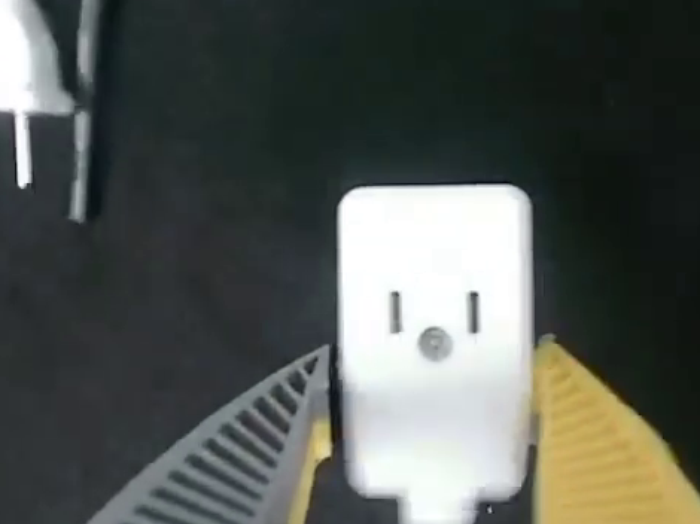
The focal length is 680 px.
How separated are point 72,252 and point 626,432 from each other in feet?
0.397

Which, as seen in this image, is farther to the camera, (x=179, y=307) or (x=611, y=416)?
(x=179, y=307)

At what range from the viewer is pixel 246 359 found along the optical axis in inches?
6.20

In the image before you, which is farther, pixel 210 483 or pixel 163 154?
pixel 163 154

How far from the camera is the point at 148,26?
0.461ft

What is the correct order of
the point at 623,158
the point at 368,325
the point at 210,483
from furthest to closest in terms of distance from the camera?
the point at 623,158 → the point at 368,325 → the point at 210,483

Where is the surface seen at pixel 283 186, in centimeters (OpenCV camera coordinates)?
(-1.4, -1.6, 14.6)

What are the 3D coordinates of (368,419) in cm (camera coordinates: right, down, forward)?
(0.3, 2.7, 11.5)

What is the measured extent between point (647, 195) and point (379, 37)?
6.3cm

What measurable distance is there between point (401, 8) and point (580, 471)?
0.091 meters

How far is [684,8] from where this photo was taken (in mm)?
127

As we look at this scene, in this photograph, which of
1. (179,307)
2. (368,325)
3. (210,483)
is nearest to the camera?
(210,483)

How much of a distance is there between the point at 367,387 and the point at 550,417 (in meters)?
0.030

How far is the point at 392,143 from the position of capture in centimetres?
14.0

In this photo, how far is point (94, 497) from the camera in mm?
172

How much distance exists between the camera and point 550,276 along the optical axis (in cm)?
14.3

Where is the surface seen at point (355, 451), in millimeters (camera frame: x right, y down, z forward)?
(1, 33, 116)

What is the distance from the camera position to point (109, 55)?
0.470ft

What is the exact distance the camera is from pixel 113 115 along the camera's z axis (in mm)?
146

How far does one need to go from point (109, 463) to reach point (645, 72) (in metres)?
0.150

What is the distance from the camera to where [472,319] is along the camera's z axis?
0.367 ft

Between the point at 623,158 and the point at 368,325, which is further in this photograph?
the point at 623,158
